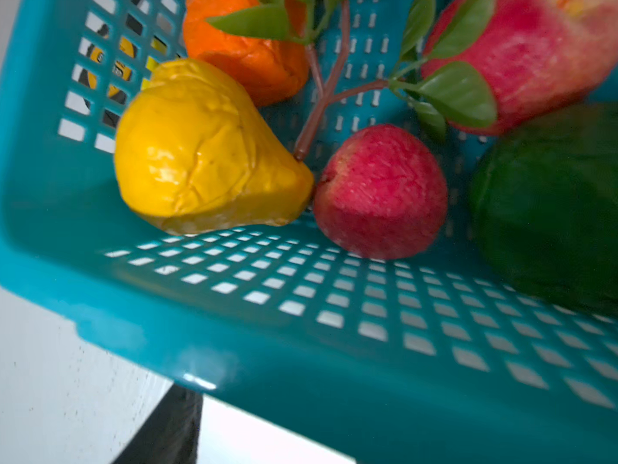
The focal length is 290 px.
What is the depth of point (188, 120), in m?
0.097
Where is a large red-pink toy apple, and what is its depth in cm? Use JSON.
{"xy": [551, 35], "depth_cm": 9.6}
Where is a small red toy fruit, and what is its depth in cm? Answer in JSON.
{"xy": [382, 191], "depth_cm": 11.0}
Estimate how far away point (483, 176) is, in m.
0.114
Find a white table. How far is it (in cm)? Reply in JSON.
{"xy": [29, 365], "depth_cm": 22.2}
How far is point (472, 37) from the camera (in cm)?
10.9
